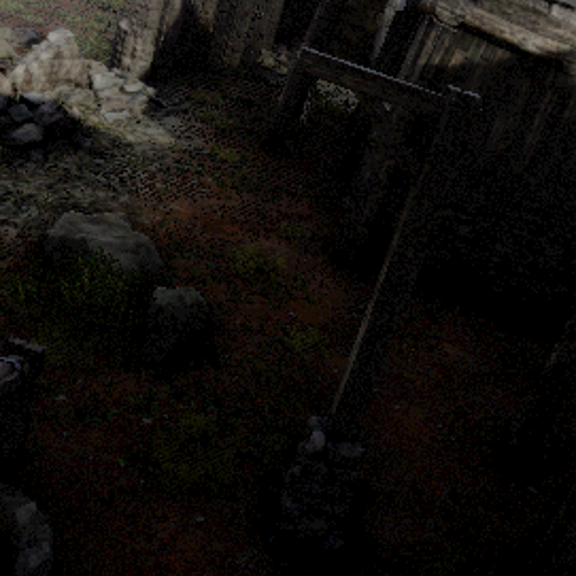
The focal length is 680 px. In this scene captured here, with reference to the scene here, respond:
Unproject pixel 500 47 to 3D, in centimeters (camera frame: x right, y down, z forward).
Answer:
(384, -436, 1157)

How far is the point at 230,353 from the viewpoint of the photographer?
9790 mm

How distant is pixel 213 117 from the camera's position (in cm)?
1818

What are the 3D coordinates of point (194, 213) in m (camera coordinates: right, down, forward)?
(-1.58, -1.41, 13.15)

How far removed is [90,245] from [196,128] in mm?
7704

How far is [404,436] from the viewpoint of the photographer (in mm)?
8938

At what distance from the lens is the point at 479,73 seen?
1178 centimetres

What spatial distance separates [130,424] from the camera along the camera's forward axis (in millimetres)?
8186

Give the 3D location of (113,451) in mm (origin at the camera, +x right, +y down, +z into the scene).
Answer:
(-1720, 1694, 7824)

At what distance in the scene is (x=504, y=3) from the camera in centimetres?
1129

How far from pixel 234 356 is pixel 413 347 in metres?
2.95

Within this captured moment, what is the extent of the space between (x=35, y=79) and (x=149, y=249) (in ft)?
21.1

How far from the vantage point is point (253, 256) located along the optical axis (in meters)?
11.8

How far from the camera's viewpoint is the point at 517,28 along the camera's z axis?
11357 mm

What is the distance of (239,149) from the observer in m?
16.9
